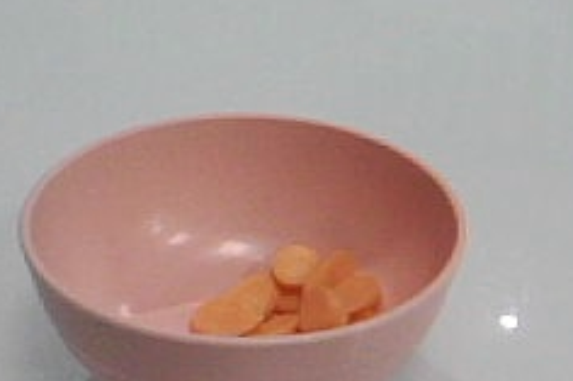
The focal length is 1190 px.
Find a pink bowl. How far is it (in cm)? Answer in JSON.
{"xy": [161, 214], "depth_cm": 41.1}
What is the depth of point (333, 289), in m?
0.40
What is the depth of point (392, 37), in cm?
64.2
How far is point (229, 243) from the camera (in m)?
0.42
